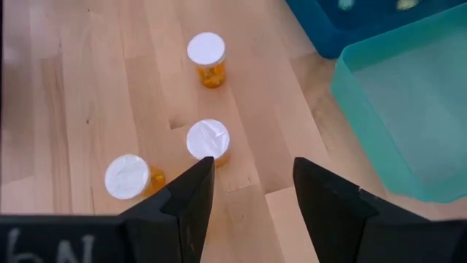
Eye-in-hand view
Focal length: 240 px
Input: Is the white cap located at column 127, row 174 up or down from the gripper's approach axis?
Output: down
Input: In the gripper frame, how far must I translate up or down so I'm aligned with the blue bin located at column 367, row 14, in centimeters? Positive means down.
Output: -10
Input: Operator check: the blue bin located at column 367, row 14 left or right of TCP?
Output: right
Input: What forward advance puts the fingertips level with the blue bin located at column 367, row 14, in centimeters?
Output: 31
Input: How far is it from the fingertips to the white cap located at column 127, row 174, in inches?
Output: 7
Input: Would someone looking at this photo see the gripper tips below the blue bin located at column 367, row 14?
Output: yes
